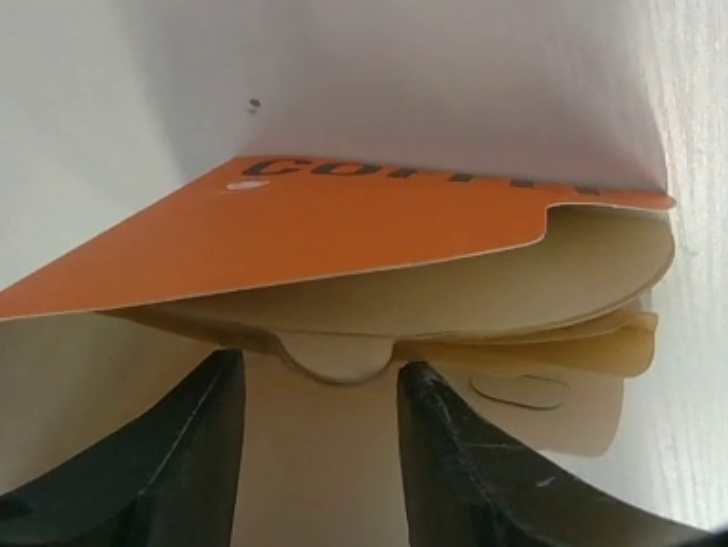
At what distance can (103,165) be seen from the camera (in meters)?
0.238

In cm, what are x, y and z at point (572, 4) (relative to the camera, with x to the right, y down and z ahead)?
(5.0, -6.5, 18.3)

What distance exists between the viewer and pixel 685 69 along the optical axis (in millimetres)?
184

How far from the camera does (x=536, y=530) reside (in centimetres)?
6.7

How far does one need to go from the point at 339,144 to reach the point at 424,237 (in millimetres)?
87

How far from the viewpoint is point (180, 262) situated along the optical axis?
0.127 m

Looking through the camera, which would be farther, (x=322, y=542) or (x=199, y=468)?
(x=322, y=542)

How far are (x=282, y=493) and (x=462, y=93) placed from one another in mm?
116

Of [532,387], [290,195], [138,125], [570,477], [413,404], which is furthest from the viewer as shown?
[138,125]

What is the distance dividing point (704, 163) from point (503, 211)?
0.070m

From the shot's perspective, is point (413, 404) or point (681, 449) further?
point (681, 449)

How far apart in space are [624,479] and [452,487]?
188mm

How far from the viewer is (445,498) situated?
0.293 feet

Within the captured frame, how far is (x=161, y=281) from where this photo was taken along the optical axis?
119mm

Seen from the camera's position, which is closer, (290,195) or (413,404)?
(413,404)

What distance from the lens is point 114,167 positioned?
23.8 centimetres

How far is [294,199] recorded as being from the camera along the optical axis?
0.550ft

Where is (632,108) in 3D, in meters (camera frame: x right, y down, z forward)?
(0.068, -0.042, 0.192)

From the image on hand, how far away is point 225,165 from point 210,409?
0.121 m

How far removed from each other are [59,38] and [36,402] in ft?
0.449

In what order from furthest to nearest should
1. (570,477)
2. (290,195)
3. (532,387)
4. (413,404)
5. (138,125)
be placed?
(138,125)
(532,387)
(290,195)
(413,404)
(570,477)

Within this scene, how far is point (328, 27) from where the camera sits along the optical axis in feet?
0.653

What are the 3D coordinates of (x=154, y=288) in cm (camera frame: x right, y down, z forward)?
(-3.4, 0.2, 11.6)
